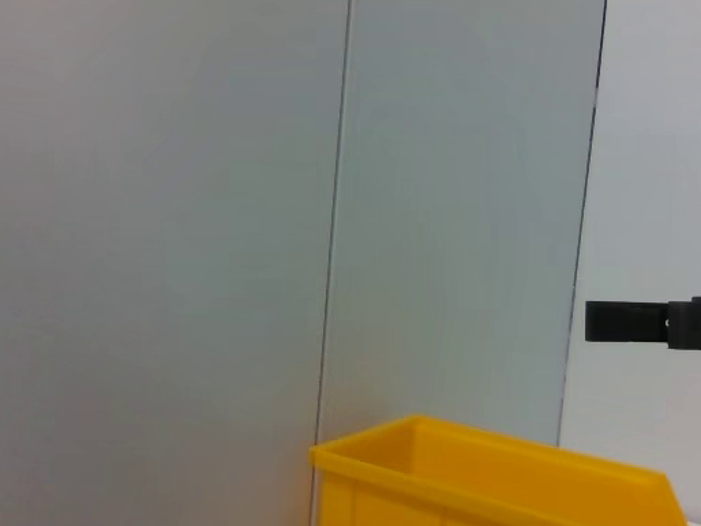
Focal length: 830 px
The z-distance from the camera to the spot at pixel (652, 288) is 33.3 inches.
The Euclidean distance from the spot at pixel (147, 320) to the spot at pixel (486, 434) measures 10.9 inches.
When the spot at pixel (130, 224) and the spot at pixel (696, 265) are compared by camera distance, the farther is the spot at pixel (696, 265).
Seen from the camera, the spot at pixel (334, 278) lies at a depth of 22.3 inches.
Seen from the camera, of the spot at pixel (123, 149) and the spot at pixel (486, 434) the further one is the spot at pixel (486, 434).
